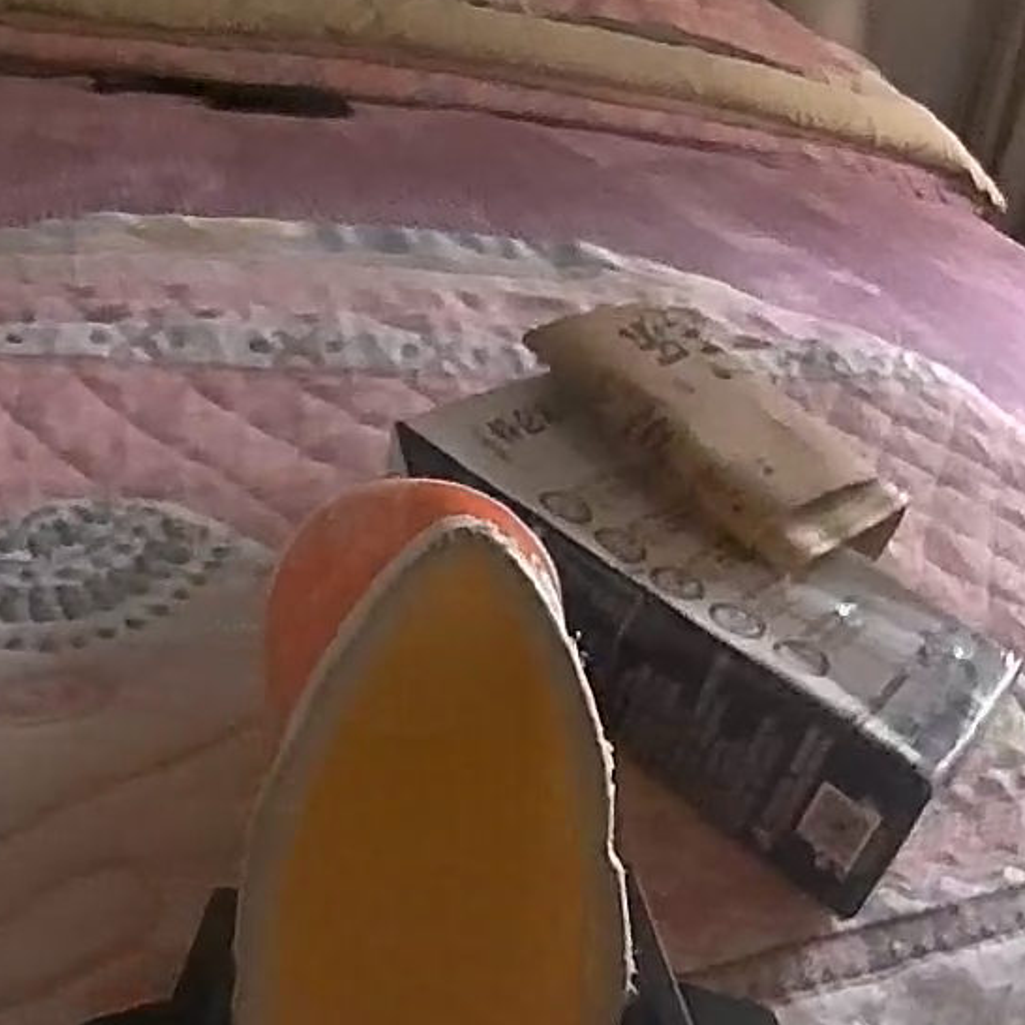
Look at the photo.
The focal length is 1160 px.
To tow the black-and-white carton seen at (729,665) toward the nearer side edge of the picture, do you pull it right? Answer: Yes
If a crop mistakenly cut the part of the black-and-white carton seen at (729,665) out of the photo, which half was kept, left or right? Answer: Left
